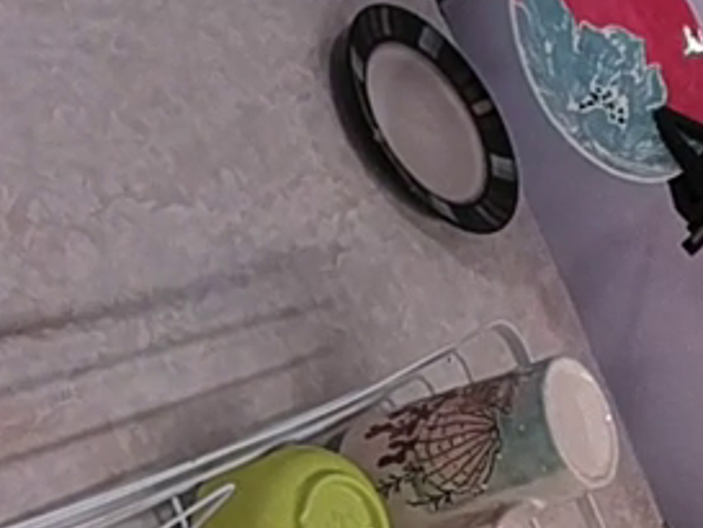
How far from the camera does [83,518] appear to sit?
0.42m

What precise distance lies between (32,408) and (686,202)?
485 mm

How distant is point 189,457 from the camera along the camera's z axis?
479 mm

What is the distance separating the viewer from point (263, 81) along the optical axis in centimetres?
65.8

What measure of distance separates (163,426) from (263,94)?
0.28m

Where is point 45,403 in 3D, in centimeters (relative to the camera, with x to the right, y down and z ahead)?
(-14.9, 7.0, 42.6)

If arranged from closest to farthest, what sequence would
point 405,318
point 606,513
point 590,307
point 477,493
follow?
point 477,493, point 405,318, point 606,513, point 590,307

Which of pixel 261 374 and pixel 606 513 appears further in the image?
pixel 606 513

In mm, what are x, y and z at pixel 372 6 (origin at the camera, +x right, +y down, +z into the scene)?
(20, -239, 826)

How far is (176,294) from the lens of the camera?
51.6cm

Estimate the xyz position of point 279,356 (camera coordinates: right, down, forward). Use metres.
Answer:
(-0.044, 0.057, 0.558)

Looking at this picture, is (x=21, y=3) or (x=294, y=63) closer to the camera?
(x=21, y=3)

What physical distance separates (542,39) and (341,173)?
0.18 metres

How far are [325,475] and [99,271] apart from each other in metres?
0.17

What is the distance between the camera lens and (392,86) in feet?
2.60

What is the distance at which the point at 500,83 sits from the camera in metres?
0.97

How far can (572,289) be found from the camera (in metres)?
0.96

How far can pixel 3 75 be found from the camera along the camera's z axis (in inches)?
19.04

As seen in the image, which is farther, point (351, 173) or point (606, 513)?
point (606, 513)

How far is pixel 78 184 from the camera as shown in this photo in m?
0.49

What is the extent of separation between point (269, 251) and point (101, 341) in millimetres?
155

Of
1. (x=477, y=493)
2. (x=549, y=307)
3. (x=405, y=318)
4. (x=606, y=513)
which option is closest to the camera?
(x=477, y=493)

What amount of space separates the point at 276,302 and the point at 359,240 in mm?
111
